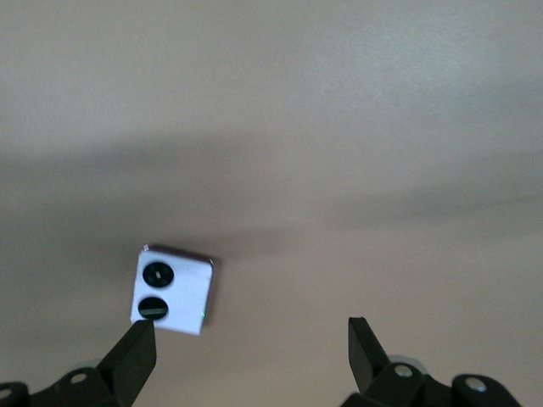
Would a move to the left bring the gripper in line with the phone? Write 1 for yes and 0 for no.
1
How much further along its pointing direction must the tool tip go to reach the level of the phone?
approx. 16 cm
